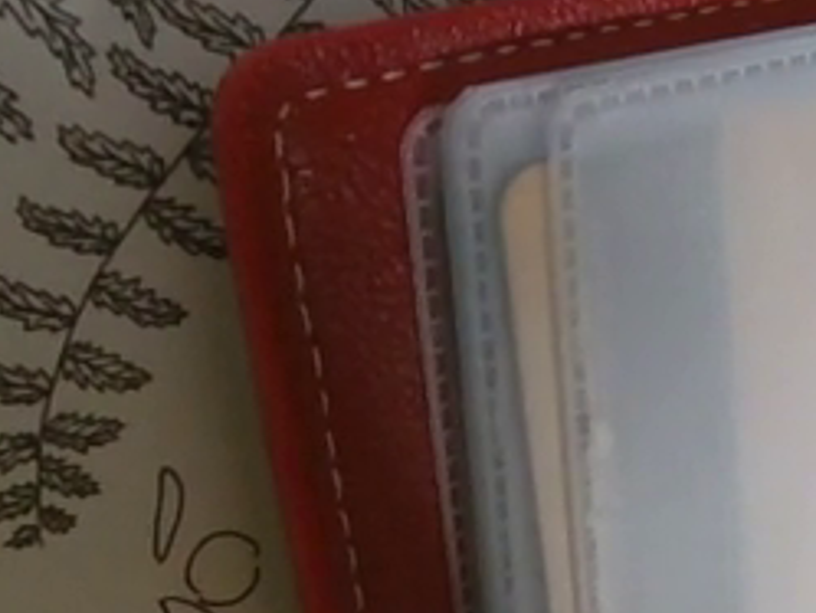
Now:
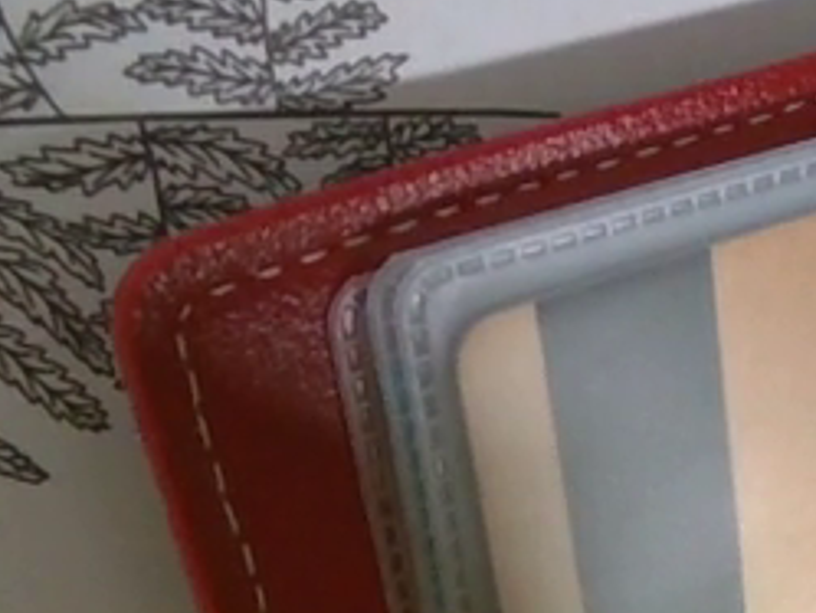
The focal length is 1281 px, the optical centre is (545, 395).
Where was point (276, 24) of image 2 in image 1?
out of view
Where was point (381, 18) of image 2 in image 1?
out of view
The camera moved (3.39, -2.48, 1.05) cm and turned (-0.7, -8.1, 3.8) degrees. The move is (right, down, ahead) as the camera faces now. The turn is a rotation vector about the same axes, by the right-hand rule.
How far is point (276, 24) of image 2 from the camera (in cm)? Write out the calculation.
In image 1: out of view, so can't triangulate
Depth ~ 7.8 cm
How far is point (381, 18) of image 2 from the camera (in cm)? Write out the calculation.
In image 1: out of view, so can't triangulate
Depth ~ 8.1 cm
